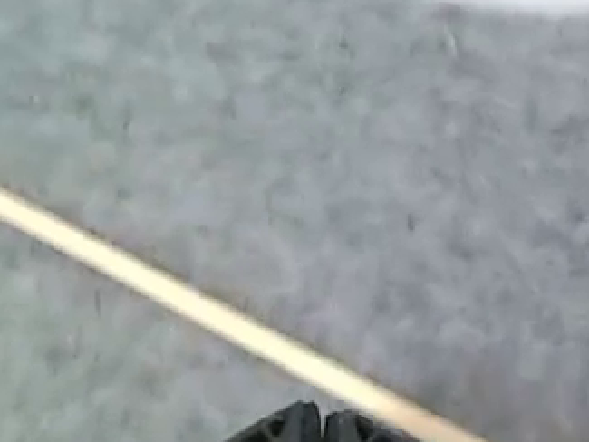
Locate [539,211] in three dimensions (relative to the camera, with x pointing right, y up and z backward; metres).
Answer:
(0.058, 0.003, -0.192)

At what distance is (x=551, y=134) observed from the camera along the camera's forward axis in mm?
203

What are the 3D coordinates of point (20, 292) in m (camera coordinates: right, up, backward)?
(-0.061, -0.016, -0.192)

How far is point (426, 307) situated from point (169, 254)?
2.39 inches

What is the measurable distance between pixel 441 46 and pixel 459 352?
3.46 inches

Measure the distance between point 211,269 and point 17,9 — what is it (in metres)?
0.098

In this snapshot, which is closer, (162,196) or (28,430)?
(28,430)

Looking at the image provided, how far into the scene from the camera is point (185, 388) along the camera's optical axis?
176mm

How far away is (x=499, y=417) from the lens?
0.546ft

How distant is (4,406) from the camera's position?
0.178m

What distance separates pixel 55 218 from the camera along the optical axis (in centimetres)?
20.1

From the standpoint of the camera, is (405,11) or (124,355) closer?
(124,355)

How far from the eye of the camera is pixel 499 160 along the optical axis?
20.1 cm

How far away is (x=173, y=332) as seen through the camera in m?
0.183

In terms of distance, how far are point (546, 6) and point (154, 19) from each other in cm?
10.6

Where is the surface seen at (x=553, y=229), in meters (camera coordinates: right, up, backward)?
(0.061, -0.002, -0.189)

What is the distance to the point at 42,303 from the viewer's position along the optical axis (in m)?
0.190

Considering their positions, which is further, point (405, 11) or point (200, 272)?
point (405, 11)

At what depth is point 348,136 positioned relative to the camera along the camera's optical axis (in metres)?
0.208

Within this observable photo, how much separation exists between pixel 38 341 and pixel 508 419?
0.103m

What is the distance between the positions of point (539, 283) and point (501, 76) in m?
0.061
